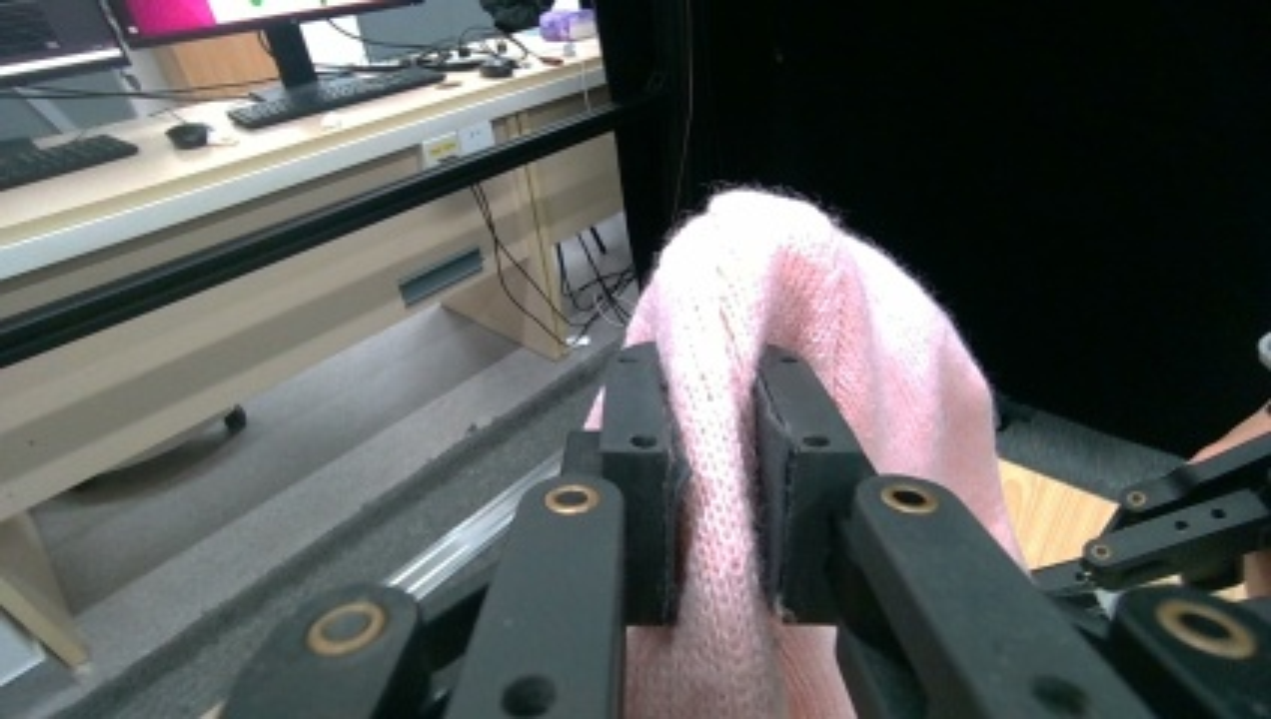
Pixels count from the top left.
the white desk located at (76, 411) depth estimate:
1029 mm.
